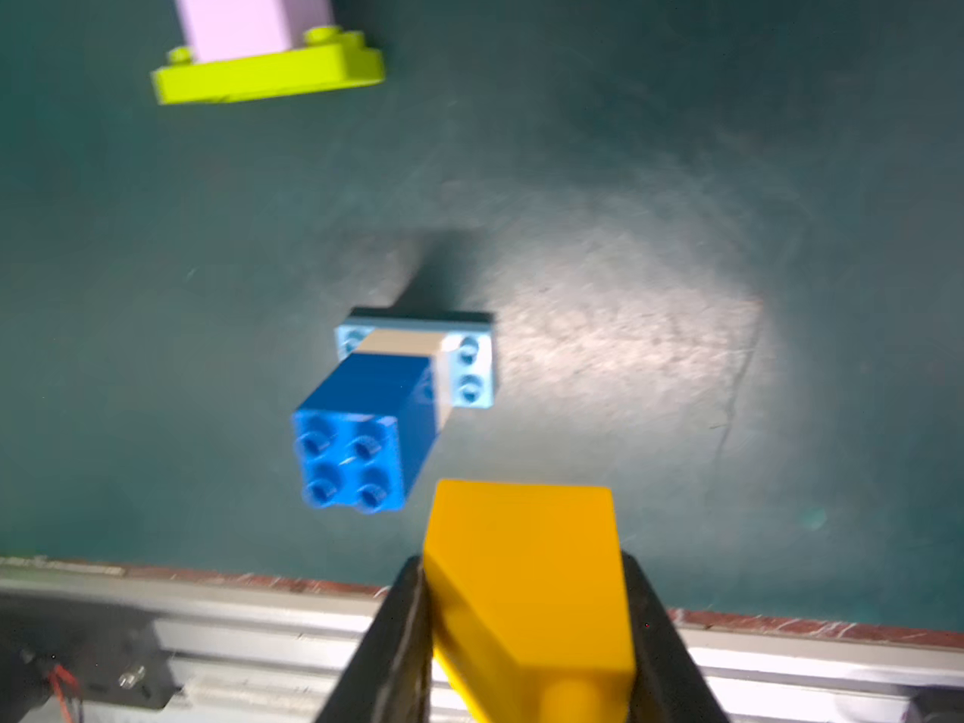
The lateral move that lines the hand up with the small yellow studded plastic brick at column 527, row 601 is 3 millimetres right.
